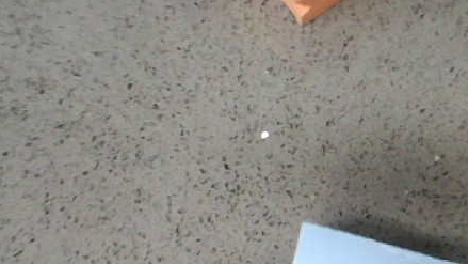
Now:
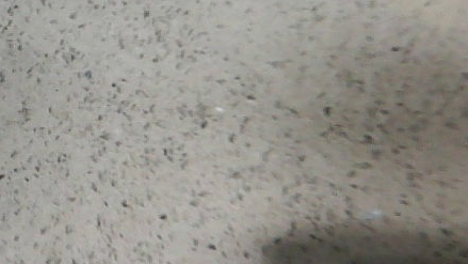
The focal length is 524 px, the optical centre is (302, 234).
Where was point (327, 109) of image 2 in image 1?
[127, 85]
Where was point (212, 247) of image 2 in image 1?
[37, 176]
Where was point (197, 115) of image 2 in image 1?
[36, 85]
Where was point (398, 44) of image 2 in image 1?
[179, 45]
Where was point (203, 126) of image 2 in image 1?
[39, 92]
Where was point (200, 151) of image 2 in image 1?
[35, 109]
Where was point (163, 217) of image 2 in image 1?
[4, 154]
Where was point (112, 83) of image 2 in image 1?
out of view
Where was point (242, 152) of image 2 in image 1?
[65, 111]
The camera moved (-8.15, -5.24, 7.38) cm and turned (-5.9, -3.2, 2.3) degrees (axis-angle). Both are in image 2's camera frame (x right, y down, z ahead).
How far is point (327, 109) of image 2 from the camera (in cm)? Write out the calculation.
Same point in image 1: (127, 85)
Lens distortion: small
Without the rotation = (127, 85) rotated by (5.9, 3.2, -2.3) degrees = (147, 35)
Parallax in x = 147 - 327 = -180 px
Pixels from centre = 147 - 302 = -155 px
Depth = (focal length * move right - pixels from centre * move ahead) / parallax = (524 * (-8.15) - (-155) * 7.38) / (-180) = (-4270.6 - (-1143.9)) / (-180) = -3126.7 / (-180) = 17.4 cm
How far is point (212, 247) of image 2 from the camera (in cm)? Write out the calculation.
Same point in image 1: (37, 176)
Lens distortion: small
Without the rotation = (37, 176) rotated by (5.9, 3.2, -2.3) degrees = (66, 133)
Parallax in x = 66 - 212 = -146 px
Pixels from centre = 66 - 302 = -236 px
Depth = (focal length * move right - pixels from centre * move ahead) / parallax = (524 * (-8.15) - (-236) * 7.38) / (-146) = (-4270.6 - (-1741.68)) / (-146) = -2528.92 / (-146) = 17.3 cm
